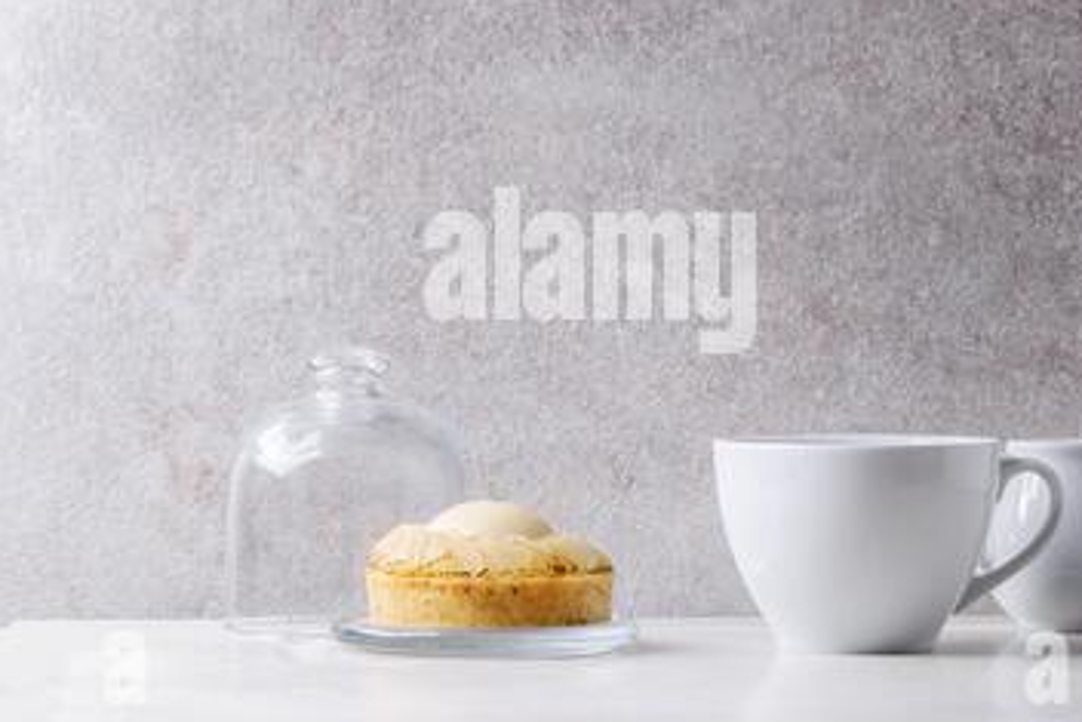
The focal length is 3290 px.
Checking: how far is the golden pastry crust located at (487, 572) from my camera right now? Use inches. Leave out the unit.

47.9

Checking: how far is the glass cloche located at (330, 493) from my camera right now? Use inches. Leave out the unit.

53.1

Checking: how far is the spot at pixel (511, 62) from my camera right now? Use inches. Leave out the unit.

54.6

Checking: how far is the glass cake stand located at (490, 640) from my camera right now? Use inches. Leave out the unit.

47.5

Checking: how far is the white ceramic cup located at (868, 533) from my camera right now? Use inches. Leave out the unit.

47.6

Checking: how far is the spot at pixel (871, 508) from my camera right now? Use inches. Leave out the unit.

47.5

